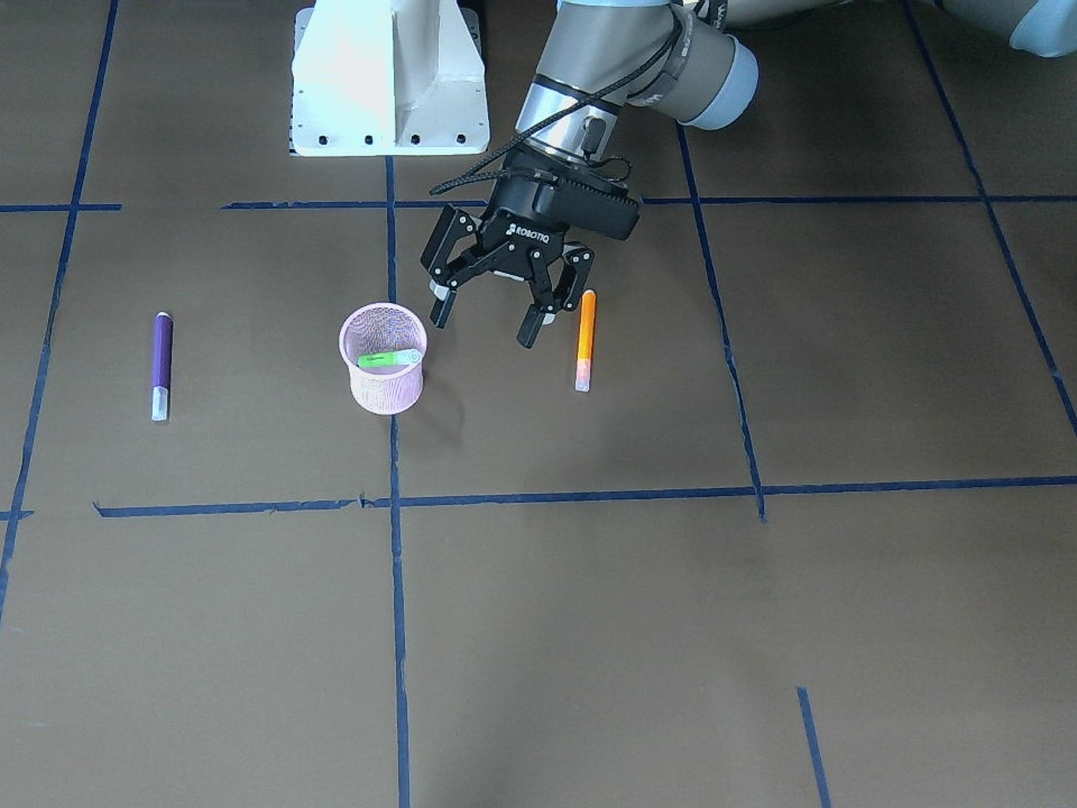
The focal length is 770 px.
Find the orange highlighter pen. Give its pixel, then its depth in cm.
(589, 304), 93.8 cm
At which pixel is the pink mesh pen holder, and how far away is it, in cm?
(381, 342), 89.6 cm
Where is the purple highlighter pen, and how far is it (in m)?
(163, 322), 0.902 m
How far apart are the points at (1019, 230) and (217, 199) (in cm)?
104.9
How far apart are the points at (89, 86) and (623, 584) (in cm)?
94.9
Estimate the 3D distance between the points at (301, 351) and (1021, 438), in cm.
84.3
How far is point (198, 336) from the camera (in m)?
0.908
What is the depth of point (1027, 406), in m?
0.916
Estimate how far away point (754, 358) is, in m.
0.927
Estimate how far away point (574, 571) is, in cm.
81.3
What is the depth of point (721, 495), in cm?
85.1
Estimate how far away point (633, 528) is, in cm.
83.9
